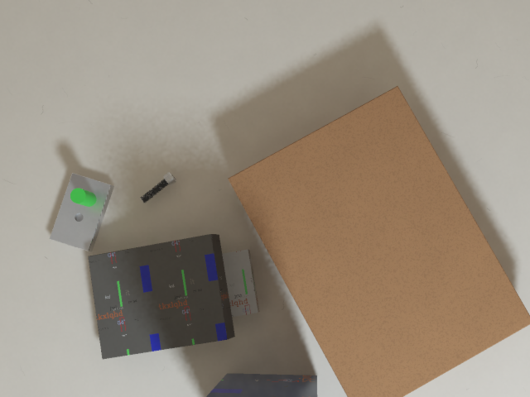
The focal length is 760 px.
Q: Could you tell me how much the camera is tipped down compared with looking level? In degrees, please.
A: Roughly 83°.
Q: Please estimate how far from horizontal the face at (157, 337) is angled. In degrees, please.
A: Roughly 10°.
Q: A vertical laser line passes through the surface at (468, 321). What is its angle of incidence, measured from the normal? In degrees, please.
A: Roughly 0°.
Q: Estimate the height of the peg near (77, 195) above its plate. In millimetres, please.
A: Roughly 35 millimetres.
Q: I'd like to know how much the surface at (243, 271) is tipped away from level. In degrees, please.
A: Roughly 0°.
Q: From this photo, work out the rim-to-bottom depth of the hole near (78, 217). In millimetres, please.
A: Roughly 5 millimetres.
